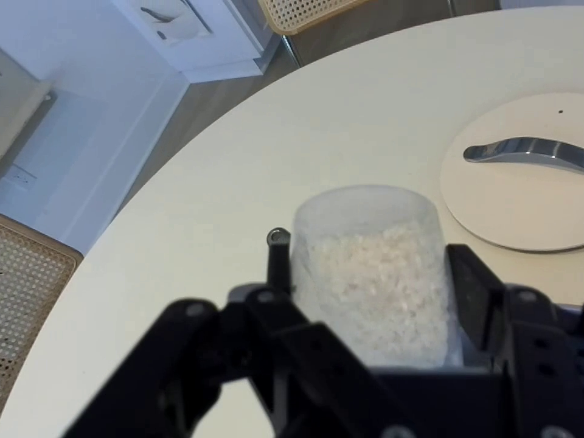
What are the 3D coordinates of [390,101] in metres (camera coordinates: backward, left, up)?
(-0.662, -0.145, 0.174)

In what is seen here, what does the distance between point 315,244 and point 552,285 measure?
1.189 ft

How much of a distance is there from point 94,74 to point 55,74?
0.626 feet

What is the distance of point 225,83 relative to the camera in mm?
2404

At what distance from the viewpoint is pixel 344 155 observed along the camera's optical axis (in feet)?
2.134

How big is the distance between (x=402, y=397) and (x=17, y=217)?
2.197 metres

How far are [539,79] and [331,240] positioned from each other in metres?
0.522

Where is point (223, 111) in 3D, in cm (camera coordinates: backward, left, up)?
(-223.9, 34.5, 54.0)

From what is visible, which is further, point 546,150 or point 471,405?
point 546,150

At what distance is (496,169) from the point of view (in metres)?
0.501

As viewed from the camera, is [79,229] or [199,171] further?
[79,229]

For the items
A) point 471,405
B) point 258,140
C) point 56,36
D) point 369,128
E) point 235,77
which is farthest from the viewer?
point 235,77

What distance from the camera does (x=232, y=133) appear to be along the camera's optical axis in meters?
0.820

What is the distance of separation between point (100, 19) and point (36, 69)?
424 millimetres

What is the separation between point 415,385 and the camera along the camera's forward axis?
92 mm

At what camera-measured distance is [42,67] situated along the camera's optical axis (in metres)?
1.955

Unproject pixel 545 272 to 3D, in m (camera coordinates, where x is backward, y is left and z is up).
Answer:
(-0.436, -0.245, -0.052)

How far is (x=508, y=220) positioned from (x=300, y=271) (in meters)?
0.379

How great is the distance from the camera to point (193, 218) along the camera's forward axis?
2.443 ft

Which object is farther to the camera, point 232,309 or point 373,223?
point 373,223

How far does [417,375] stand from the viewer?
0.095 metres

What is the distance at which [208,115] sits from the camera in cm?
229.7

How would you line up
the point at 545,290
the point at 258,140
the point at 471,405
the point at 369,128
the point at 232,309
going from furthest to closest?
the point at 258,140, the point at 369,128, the point at 545,290, the point at 232,309, the point at 471,405
